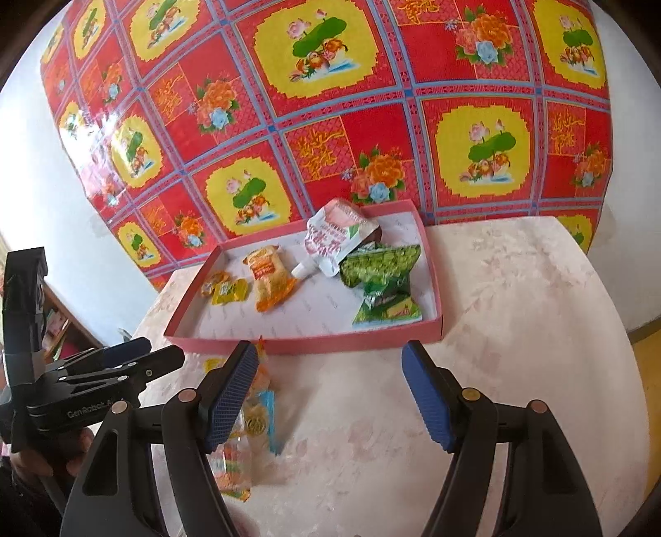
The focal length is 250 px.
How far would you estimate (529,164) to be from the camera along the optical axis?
19.9cm

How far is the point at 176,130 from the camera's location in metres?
0.237

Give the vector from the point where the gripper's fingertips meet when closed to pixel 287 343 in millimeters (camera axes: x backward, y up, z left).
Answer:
(-62, -15, 35)

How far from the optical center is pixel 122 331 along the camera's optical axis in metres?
0.816

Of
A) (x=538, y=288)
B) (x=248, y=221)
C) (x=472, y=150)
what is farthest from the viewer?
(x=248, y=221)

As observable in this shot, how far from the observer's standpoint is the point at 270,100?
211 millimetres

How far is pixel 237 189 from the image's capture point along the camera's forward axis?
296 mm

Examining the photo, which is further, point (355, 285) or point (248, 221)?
point (248, 221)

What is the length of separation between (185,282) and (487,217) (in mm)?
452

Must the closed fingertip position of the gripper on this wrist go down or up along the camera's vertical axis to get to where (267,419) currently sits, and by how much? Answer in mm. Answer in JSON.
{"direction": "down", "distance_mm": 61}

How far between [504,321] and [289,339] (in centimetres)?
16.8

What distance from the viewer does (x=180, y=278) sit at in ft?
1.260

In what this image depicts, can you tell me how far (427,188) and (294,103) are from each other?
171mm

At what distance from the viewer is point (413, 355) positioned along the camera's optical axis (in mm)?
97

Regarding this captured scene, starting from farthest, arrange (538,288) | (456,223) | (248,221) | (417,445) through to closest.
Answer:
(248,221) → (456,223) → (538,288) → (417,445)

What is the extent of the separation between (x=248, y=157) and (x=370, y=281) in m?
0.204

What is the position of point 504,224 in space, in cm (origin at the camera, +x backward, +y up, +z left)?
(-23.8, 6.1, -19.8)

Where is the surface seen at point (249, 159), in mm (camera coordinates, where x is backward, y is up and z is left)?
(-265, 138, 97)

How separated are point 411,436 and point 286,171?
28.2 centimetres

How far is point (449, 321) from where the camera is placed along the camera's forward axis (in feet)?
0.605

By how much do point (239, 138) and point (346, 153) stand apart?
0.124m

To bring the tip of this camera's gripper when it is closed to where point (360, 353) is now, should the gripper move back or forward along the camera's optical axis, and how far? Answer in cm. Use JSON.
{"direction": "forward", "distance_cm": 6.2}

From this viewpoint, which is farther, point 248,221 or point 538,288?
point 248,221

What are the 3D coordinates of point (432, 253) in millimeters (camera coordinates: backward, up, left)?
(-246, 24, -104)

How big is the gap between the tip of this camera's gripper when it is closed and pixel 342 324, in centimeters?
8.7

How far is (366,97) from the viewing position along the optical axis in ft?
0.653

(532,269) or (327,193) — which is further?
(327,193)
